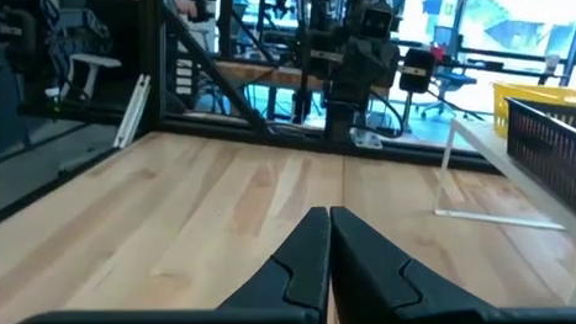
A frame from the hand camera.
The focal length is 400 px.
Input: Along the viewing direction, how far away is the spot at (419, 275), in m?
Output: 0.069 m.
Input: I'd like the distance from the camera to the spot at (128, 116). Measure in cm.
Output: 71.2 cm.
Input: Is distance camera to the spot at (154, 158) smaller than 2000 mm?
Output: Yes.
